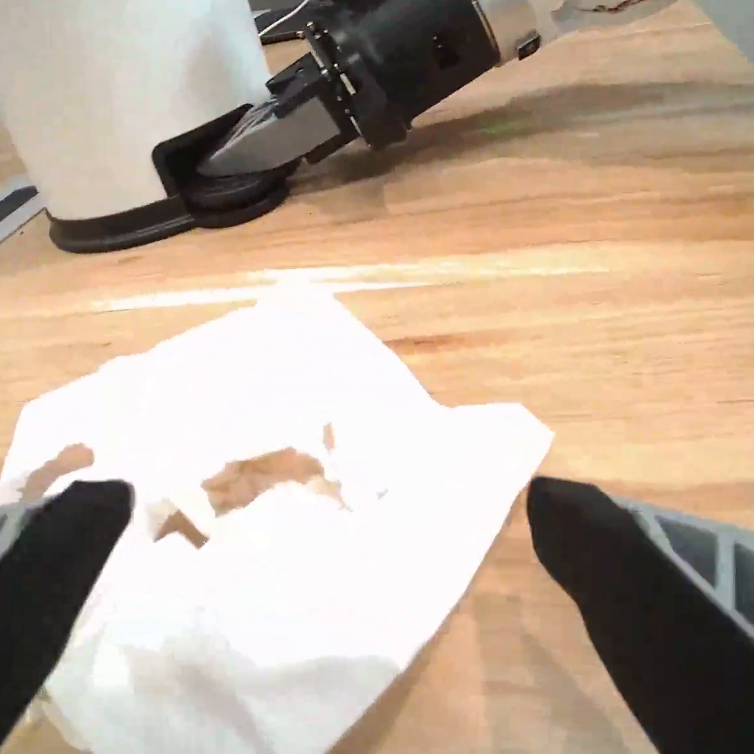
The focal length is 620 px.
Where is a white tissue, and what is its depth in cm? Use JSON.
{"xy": [221, 664], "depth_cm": 10.4}
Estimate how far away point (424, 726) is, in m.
0.114
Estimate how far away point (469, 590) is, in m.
0.135
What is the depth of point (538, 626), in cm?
12.4
